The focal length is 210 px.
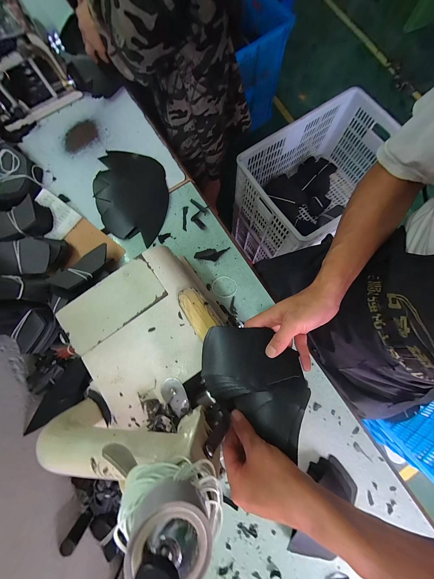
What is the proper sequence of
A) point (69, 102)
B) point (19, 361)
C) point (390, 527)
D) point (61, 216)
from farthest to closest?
point (69, 102)
point (61, 216)
point (19, 361)
point (390, 527)

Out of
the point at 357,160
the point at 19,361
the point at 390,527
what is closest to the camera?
the point at 390,527

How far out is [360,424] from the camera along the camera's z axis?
42.0 centimetres

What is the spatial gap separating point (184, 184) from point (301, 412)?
0.550 meters

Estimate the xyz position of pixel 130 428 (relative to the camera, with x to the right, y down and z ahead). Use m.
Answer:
(-0.132, 0.211, 0.313)

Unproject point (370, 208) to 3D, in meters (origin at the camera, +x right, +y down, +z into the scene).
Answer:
(0.209, -0.110, 0.281)

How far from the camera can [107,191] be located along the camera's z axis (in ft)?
1.738

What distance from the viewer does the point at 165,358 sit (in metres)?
0.331

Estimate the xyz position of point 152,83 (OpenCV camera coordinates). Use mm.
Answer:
(-200, -633, 632)

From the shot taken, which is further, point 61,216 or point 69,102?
point 69,102

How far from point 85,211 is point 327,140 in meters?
1.040

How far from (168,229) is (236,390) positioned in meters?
0.406

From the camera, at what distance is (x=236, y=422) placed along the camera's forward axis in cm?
28.5

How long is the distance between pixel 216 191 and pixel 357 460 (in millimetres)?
1041

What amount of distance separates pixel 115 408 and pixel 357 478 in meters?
0.482

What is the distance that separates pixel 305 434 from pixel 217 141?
895mm

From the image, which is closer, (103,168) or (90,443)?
(90,443)

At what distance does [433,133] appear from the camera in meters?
0.210

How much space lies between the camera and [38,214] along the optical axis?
0.474 metres

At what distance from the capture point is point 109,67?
55.1 cm

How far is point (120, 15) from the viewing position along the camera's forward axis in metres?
0.367

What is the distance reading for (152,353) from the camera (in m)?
0.334

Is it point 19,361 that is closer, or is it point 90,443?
point 90,443
